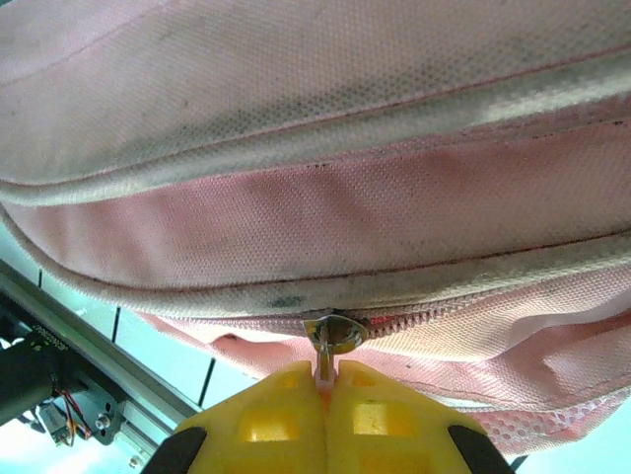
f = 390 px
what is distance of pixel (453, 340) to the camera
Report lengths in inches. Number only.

3.9

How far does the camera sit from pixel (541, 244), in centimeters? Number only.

7.7

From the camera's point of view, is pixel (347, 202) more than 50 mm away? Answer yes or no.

yes

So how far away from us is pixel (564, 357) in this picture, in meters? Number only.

0.112

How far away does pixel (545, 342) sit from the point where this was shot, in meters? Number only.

0.113

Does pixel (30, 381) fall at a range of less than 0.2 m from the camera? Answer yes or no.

no

